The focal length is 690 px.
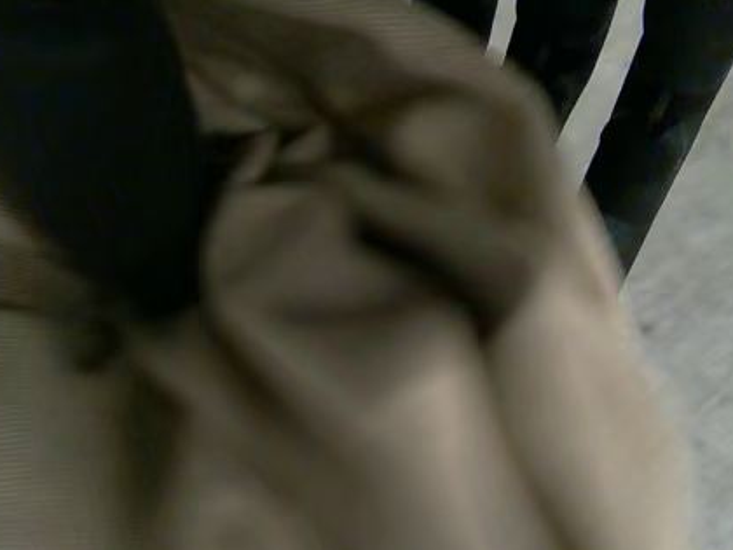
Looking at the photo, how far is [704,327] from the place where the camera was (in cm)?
57.6

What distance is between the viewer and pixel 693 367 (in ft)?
1.878

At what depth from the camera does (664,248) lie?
60.2 cm

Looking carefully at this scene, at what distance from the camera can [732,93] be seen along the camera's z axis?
0.607 metres

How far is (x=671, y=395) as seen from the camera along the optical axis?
573mm
